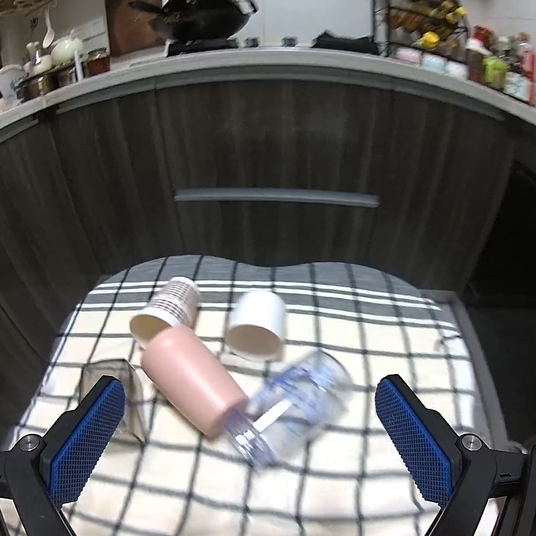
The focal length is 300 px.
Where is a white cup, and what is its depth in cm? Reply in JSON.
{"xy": [257, 327], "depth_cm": 32.0}
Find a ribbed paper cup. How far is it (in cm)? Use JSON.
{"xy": [167, 308], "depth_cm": 34.5}
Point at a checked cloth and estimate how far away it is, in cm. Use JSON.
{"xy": [294, 494], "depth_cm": 24.5}
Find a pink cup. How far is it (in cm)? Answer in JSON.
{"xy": [192, 387], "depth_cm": 27.7}
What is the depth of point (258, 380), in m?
0.340
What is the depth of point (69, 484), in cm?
6.1
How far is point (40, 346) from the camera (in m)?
0.767
